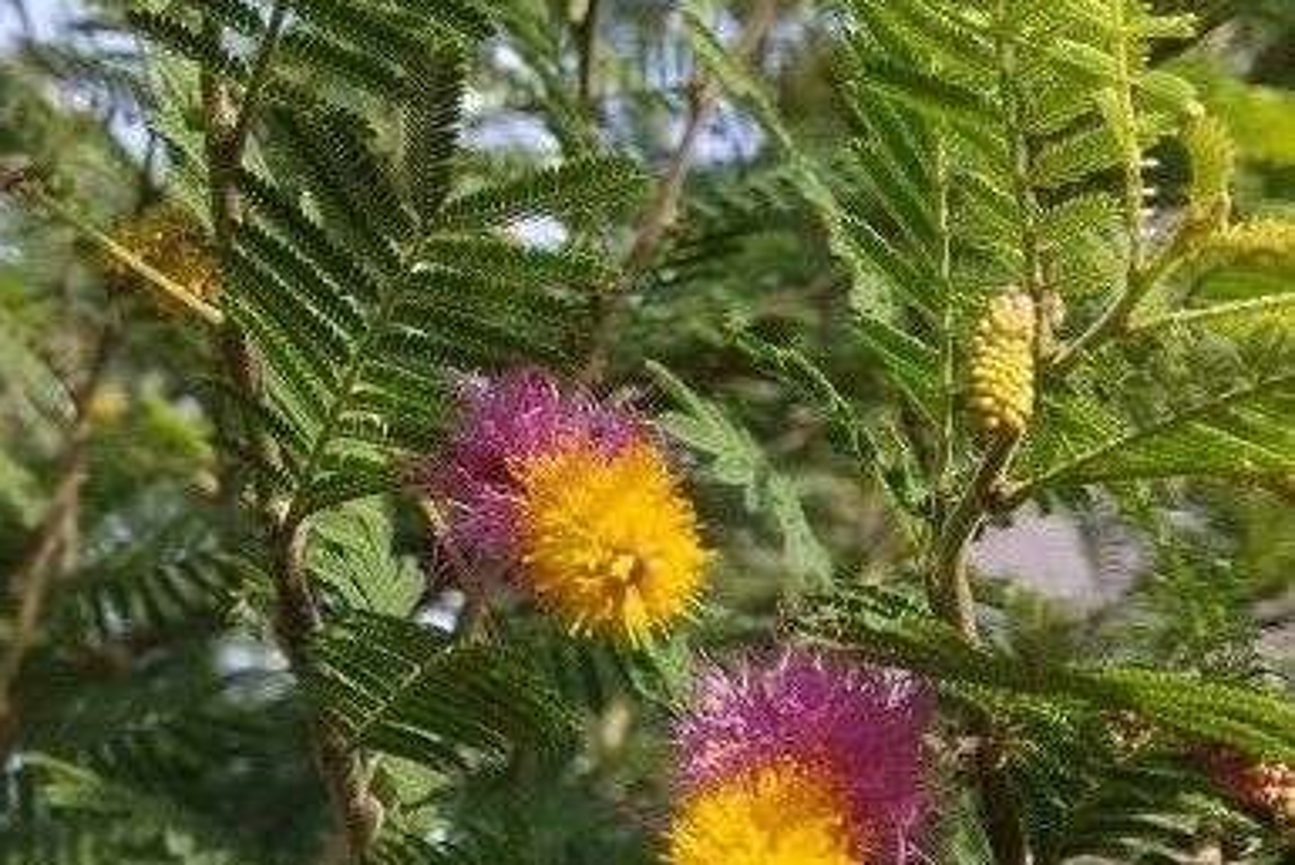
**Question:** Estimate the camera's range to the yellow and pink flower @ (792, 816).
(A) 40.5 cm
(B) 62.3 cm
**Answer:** A

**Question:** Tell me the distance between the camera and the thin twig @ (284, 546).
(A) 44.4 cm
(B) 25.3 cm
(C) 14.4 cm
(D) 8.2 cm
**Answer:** A

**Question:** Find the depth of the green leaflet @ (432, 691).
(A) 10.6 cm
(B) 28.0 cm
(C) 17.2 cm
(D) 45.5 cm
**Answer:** D

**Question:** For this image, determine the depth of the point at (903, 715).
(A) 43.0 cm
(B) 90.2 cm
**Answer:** A

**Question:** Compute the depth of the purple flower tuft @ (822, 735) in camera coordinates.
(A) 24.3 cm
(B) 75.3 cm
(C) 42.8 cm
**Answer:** C

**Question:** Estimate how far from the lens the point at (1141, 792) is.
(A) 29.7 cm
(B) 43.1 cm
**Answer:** B

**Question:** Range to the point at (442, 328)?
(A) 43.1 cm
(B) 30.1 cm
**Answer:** A

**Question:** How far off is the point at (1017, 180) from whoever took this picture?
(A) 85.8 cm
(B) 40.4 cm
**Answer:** B

